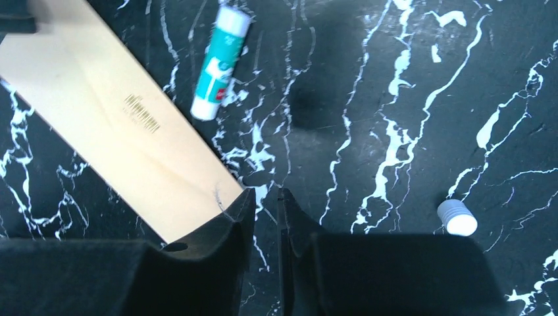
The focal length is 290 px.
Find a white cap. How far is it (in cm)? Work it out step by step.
Location: (204, 108)
Edge pixels: (192, 105), (216, 114)
Apparent size = √((216 - 192)² + (114 - 105)²) = 26 px
Physical size ≈ 1.7 cm
Depth = focal length · physical size / apparent size = 290 · 1.7 / 26 = 19.0 cm
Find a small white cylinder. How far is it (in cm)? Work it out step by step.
Location: (456, 216)
Edge pixels: (445, 226), (468, 210)
Apparent size = √((468 - 445)² + (226 - 210)²) = 28 px
Physical size ≈ 1.9 cm
Depth = focal length · physical size / apparent size = 290 · 1.9 / 28 = 19.7 cm
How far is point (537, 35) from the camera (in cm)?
16.5
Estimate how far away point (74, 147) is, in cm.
25.4
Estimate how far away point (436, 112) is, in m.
0.19
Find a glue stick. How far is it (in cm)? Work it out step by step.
Location: (233, 20)
Edge pixels: (204, 60), (233, 68)
Apparent size = √((233 - 204)² + (68 - 60)²) = 30 px
Physical size ≈ 1.9 cm
Depth = focal length · physical size / apparent size = 290 · 1.9 / 30 = 18.4 cm
